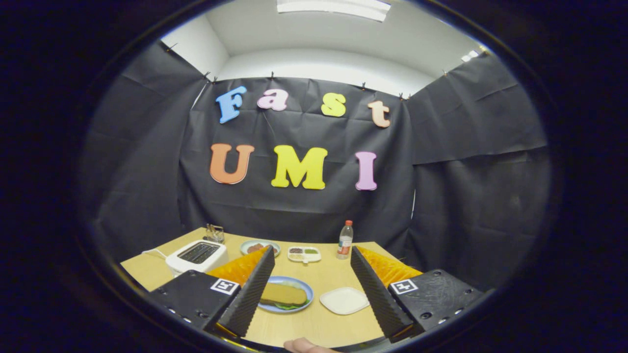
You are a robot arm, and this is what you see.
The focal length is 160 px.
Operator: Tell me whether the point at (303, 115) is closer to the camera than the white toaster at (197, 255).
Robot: no
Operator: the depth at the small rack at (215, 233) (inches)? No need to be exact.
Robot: Somewhere near 24 in.
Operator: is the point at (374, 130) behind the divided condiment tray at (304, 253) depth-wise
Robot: yes
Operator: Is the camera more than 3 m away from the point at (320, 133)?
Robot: no
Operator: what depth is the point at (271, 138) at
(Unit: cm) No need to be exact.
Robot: I'd estimate 102 cm.
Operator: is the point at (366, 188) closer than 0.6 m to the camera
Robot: no
